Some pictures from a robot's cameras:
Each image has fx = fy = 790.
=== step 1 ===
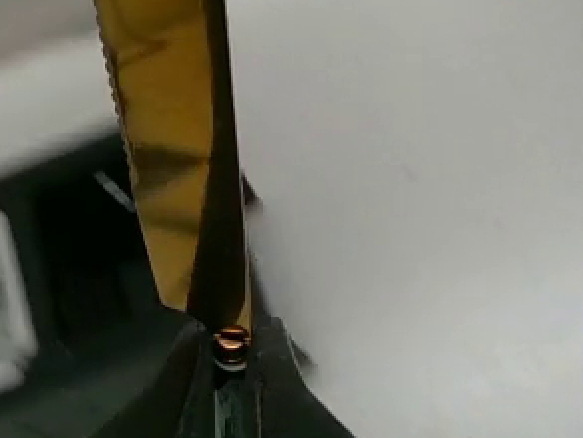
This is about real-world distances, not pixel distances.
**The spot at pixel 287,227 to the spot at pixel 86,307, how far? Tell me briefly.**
14.8 cm or so.

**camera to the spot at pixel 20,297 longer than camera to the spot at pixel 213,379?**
Yes.

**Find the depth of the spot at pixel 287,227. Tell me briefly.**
45.3 cm or so.

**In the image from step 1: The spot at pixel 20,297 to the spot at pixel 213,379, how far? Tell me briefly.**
Looks like 23.5 cm.

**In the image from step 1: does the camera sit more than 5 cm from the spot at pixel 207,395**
Yes.

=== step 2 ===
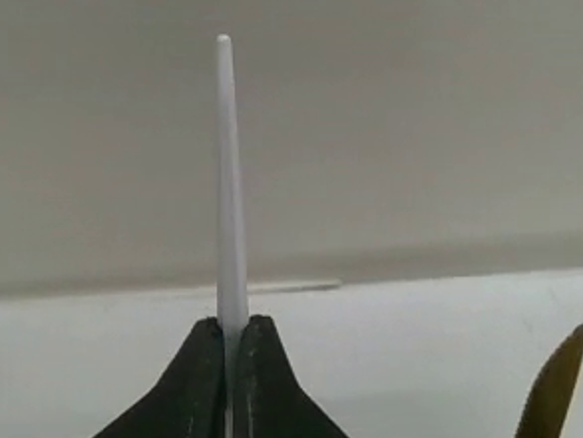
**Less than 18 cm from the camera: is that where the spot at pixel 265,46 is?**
No.

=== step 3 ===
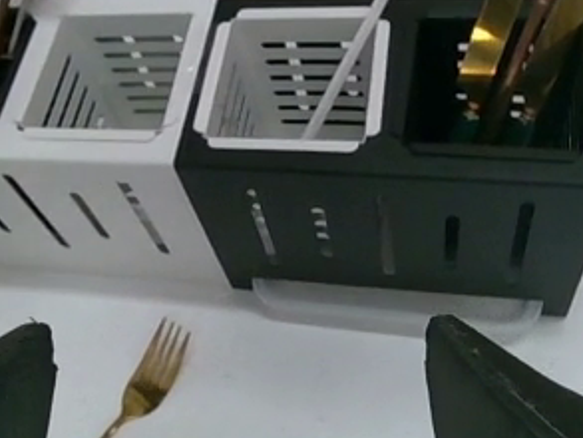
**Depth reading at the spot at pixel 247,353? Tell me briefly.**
About 44.0 cm from the camera.

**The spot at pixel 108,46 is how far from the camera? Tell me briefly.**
42.8 cm from the camera.

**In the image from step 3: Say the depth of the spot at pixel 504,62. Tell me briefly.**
The camera is 38.0 cm from the spot at pixel 504,62.

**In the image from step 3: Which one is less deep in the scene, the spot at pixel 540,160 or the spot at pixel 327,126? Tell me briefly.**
the spot at pixel 540,160

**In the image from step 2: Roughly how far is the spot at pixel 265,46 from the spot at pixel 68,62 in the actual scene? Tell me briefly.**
That's roughly 8.4 cm.

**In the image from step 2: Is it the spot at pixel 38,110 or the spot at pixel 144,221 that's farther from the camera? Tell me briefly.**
Looks like the spot at pixel 144,221.

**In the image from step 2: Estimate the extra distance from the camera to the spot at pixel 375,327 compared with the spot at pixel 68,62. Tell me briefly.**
12.7 cm.

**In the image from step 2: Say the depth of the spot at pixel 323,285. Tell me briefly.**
It's about 47.9 cm away.

